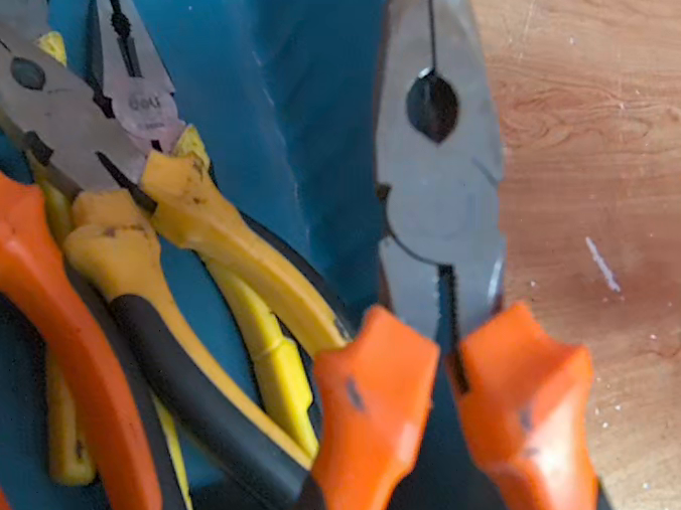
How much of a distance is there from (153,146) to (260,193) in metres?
0.04

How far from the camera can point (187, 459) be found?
18.6 cm

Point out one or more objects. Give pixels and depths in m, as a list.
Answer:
- orange-handled pliers (443, 183): 0.107 m

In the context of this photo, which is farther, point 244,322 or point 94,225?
point 244,322

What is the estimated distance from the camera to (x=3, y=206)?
15.6cm

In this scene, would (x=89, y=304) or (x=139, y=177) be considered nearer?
(x=89, y=304)

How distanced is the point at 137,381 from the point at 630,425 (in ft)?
0.74

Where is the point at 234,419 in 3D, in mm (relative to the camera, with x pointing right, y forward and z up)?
(-27, 164, -38)

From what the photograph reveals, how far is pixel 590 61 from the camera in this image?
15.08 inches

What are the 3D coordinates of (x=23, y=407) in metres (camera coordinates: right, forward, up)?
(-0.085, 0.171, -0.038)

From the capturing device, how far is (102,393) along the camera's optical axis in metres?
0.15

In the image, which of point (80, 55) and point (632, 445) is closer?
point (80, 55)

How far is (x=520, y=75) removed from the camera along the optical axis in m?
0.34

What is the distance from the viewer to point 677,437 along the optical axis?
1.030 feet

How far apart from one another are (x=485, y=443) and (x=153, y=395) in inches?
3.76

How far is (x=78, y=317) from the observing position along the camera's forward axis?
156mm

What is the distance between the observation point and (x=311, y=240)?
0.23m
